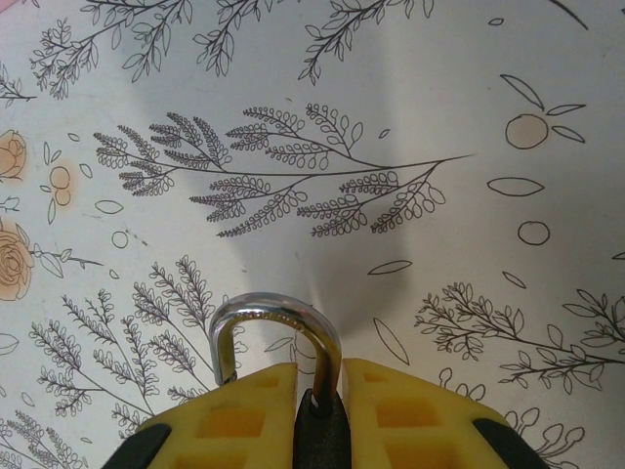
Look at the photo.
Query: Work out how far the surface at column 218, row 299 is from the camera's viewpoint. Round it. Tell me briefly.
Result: I'd say 4 in.
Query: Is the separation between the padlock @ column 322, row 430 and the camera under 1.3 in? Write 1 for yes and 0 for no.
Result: 0
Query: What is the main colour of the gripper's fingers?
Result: The gripper's fingers are mainly yellow.
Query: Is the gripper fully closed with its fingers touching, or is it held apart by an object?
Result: The gripper is held slightly open by an object between its fingers.
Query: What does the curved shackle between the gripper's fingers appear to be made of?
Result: The curved shackle appears to be made of shiny metal.
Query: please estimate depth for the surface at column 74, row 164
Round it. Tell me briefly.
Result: I'd estimate 5 in.
